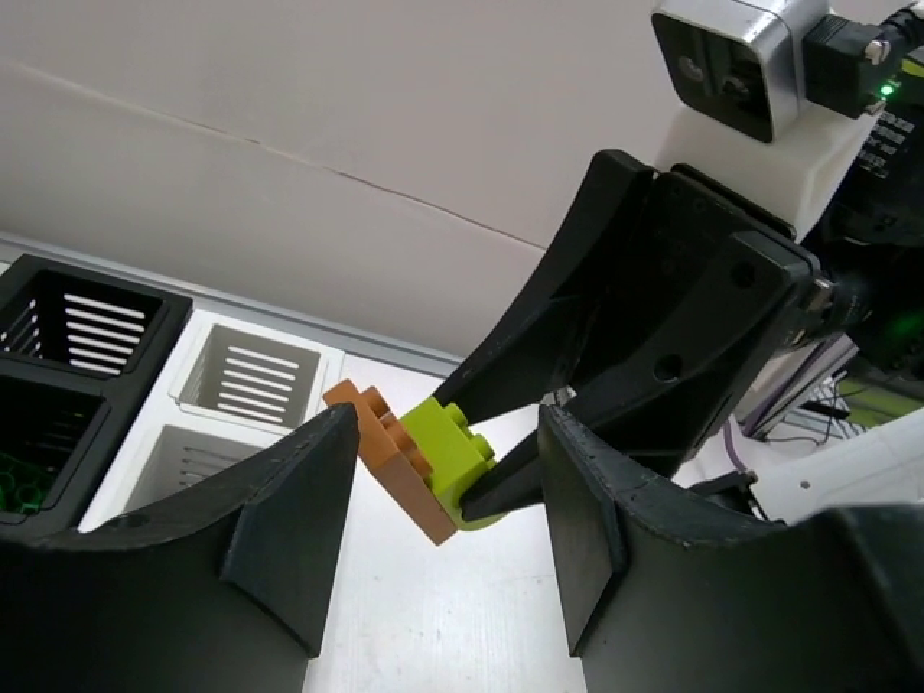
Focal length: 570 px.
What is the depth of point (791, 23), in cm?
13.8
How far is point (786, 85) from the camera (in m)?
0.150
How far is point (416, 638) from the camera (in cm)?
42.1
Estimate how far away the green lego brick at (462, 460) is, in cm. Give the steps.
Physical size ≈ 2.0 cm
Edges: (434, 472), (489, 449)
Apparent size = sqrt((489 - 434)^2 + (472 - 449)^2) = 60 px
Distance = focal length * physical size / apparent size = 570 * 2.0 / 60 = 19.0 cm
